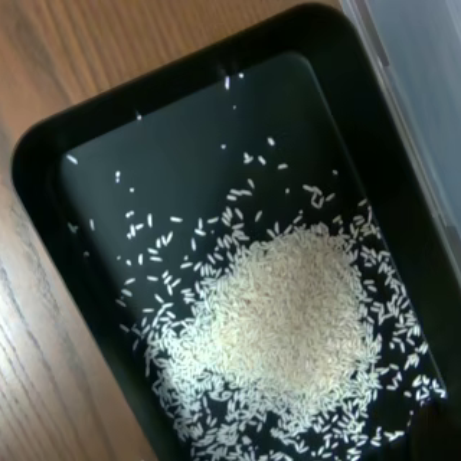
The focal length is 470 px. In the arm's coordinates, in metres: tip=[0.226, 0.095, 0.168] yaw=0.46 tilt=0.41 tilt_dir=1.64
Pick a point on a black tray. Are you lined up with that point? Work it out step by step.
Black tray: pixel (300, 55)
Going straight down, the gripper lands at: (145, 296)
Error right in the image ≈ 0.087 m
Error up in the image ≈ 0.137 m
Image right, in the arm's axes = (cos(yaw), sin(yaw)) = (cos(0.46), sin(0.46)) = (0.896, 0.444)
Image up, in the arm's axes = (-sin(yaw), cos(yaw)) = (-0.444, 0.896)
Move = error right × image right + error up × image up = 0.087 × (0.896, 0.444) + 0.137 × (-0.444, 0.896) = (0.017, 0.161) m
Target = tip + move = (0.226, 0.095) + (0.017, 0.161) = (0.243, 0.256) m
Length of the move = √(0.017² + 0.161²) = 0.162 m
Lined up (within 0.02 m)? 0.162 ≥ 0.02, so no
